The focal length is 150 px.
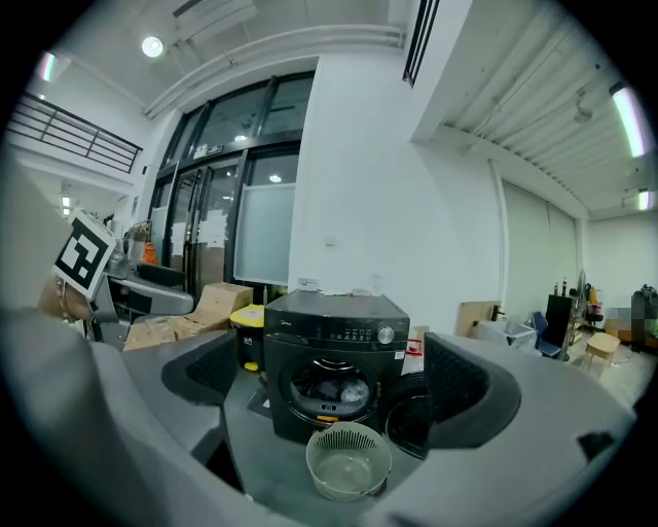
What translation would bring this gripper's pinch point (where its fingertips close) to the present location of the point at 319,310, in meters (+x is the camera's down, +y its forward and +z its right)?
(0.151, 0.516, -0.031)

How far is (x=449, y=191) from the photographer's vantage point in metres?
1.273

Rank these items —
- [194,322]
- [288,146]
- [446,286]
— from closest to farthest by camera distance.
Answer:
1. [194,322]
2. [446,286]
3. [288,146]

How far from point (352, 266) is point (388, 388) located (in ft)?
3.316

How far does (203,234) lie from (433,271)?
2997 mm

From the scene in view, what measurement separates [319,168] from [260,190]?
3.029ft

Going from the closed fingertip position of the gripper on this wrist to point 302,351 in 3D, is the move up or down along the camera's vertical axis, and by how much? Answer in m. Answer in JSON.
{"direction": "down", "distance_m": 0.312}

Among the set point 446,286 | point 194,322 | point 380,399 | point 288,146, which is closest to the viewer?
point 380,399

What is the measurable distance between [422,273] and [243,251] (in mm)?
2075

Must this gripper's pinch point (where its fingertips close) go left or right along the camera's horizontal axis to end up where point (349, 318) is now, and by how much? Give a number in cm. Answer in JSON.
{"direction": "right", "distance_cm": 8.4}

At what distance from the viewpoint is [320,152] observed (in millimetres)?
1427

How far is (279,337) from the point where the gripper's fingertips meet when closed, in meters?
0.582

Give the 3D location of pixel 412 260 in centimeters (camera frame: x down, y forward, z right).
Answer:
(0.1, 132.2, 77.3)

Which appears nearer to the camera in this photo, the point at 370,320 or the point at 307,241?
the point at 370,320

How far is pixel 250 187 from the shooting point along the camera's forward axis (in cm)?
188.8

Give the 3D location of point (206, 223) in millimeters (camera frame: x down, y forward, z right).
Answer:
(-556, 1950, -1842)

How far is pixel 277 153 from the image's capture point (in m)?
1.880

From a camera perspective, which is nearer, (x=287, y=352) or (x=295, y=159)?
(x=287, y=352)

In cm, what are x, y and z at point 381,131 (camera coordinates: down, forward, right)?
(-140.7, 134.6, 58.0)

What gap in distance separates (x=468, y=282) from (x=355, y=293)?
4.194 ft

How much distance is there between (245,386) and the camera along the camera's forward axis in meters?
0.951

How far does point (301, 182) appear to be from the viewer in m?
1.449

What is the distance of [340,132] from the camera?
1400 mm

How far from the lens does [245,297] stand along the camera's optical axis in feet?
4.884

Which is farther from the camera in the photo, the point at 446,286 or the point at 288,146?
the point at 288,146

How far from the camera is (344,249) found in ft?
4.593

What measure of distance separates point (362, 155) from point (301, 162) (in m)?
0.626
